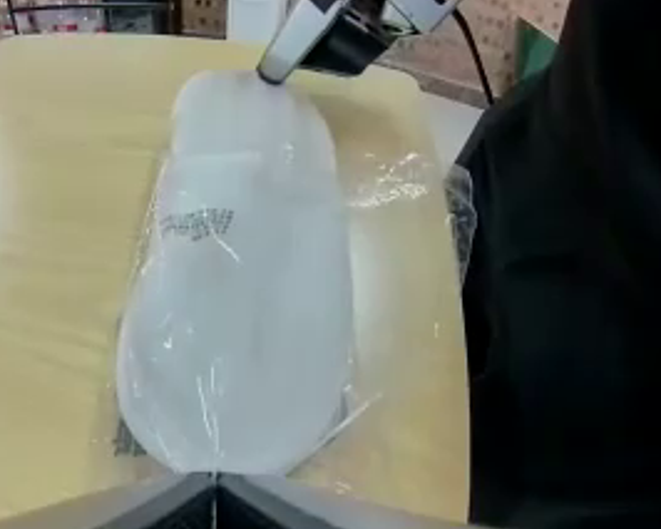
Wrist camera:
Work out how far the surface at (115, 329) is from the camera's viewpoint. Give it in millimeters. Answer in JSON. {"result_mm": 152}
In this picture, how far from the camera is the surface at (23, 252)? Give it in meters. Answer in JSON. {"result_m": 0.164}
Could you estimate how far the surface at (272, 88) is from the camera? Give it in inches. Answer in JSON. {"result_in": 11.0}
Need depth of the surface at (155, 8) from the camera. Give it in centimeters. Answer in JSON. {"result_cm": 180.9}
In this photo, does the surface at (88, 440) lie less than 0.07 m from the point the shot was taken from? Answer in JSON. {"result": false}
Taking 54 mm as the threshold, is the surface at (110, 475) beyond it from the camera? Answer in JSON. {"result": true}
